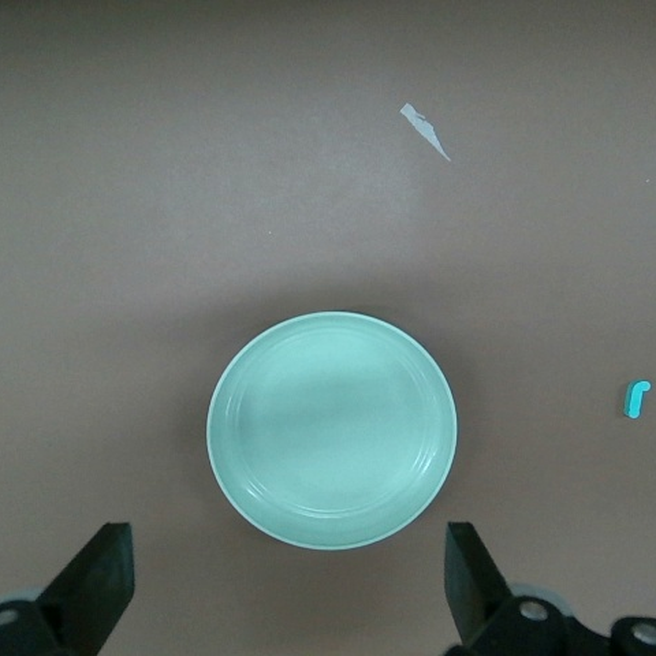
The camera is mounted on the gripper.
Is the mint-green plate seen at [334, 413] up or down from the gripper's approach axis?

down

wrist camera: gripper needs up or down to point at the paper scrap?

up

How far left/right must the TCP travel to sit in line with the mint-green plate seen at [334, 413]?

0.7 in to the right

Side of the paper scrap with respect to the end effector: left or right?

right

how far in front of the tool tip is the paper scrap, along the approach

10.2 in

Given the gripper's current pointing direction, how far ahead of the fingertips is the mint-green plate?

10.8 in

